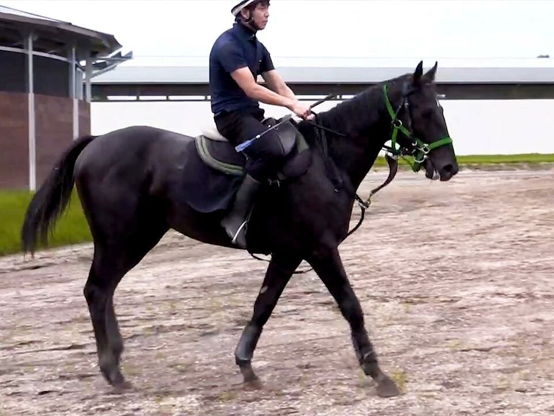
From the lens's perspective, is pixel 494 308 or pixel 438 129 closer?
pixel 438 129

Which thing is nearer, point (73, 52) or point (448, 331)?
point (448, 331)

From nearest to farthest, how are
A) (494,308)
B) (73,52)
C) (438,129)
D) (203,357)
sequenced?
(438,129) < (203,357) < (494,308) < (73,52)

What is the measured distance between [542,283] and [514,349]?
2.51 metres

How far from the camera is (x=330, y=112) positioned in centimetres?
665

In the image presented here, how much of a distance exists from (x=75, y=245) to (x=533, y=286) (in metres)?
8.51

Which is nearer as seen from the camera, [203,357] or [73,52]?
[203,357]

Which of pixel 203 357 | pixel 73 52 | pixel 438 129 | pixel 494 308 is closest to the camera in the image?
pixel 438 129

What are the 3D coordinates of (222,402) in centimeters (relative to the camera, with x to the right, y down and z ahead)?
(-35, 124, 617)

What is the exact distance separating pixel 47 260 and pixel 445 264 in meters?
5.94

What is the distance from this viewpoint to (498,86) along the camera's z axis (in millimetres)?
41478

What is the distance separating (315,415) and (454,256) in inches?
233

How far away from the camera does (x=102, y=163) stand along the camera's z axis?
6.94m

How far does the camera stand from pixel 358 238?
13358 mm

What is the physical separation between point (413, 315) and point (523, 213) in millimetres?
6250

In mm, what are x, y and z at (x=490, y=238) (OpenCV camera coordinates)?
(2772, 400, 12452)

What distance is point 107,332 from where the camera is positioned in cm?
689

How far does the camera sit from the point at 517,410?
18.9 feet

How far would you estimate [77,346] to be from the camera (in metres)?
7.95

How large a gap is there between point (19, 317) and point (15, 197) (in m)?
9.22

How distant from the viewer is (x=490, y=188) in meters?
18.3

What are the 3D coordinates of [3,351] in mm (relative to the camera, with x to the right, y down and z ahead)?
(-2215, 1160, 7805)

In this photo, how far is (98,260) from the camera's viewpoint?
693cm
